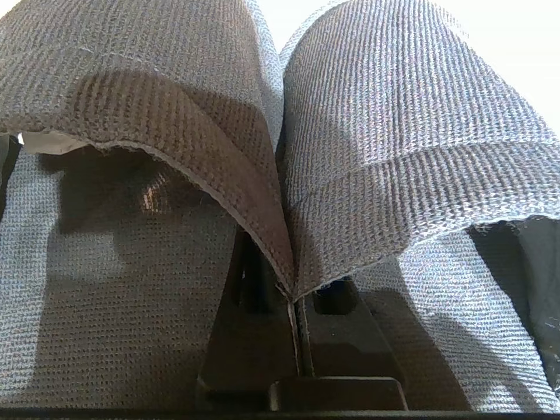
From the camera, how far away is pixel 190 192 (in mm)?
150

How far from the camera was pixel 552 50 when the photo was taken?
423mm

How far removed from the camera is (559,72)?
43.1 centimetres

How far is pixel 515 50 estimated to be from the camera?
419 mm

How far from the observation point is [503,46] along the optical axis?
417 mm

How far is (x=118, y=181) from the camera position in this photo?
0.147 meters

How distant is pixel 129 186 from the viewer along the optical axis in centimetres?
14.8

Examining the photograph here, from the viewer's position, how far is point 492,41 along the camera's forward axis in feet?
1.358

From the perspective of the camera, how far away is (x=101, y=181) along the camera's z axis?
144 millimetres
